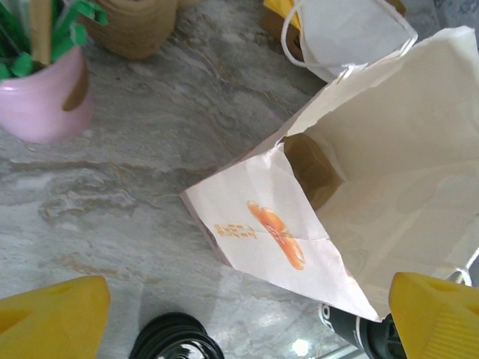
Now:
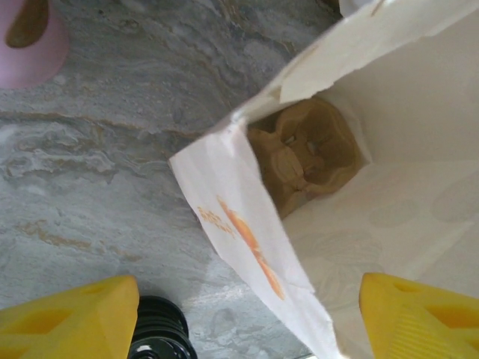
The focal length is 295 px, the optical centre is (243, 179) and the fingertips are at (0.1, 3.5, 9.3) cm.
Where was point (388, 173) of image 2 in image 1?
[361, 186]
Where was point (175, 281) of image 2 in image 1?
[193, 299]
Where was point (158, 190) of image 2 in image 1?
[172, 219]
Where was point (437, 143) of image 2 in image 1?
[393, 158]
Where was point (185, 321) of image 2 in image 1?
[206, 333]
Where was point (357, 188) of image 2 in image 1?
[338, 202]
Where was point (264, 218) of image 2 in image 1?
[294, 198]
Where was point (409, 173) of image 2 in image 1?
[376, 184]
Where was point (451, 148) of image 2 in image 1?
[403, 161]
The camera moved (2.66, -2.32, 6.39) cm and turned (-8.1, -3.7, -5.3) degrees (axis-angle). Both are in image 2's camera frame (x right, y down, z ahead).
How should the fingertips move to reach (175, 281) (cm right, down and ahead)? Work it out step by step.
Same point in image 1: (193, 299)
Lens distortion: small
Without the rotation = (193, 299) rotated by (8.1, 3.7, 5.3) degrees = (206, 248)
Disparity in y = 248 - 281 = -33 px
Pixels from centre = 248 - 179 = 69 px
Depth = (focal length * move down - pixels from centre * move ahead) / disparity = (295 * (-2.32) - 69 * 6.39) / (-33) = (-684.4 - 440.91) / (-33) = -1125.31 / (-33) = 34.1 cm
Right of the camera = (x - centre x) * depth / focal length = (175 - 243) * 34.1 / 295 = -7.9 cm
Down from the camera = (y - centre y) * depth / focal length = (281 - 179) * 34.1 / 295 = 11.8 cm
From the fingertips = (right, down, depth) - fingertips = (-7.9, 11.8, 34.1) - (0.1, 3.5, 9.3) = (-8.0, 8.3, 24.8) cm
Between the fingers? no
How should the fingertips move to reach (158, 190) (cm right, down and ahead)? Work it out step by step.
Same point in image 1: (172, 219)
Lens distortion: small
Without the rotation = (172, 219) rotated by (8.1, 3.7, 5.3) degrees = (191, 171)
Disparity in x = 191 - 158 = 33 px
Pixels from centre = 191 - 243 = -52 px
Depth = (focal length * move right - pixels from centre * move ahead) / disparity = (295 * 2.66 - (-52) * 6.39) / 33 = (784.7 - (-332.28)) / 33 = 1116.98 / 33 = 33.8 cm
Right of the camera = (x - centre x) * depth / focal length = (158 - 243) * 33.8 / 295 = -9.7 cm
Down from the camera = (y - centre y) * depth / focal length = (190 - 179) * 33.8 / 295 = 1.3 cm
From the fingertips = (right, down, depth) - fingertips = (-9.7, 1.3, 33.8) - (0.1, 3.5, 9.3) = (-9.8, -2.2, 24.5) cm
Between the fingers? no
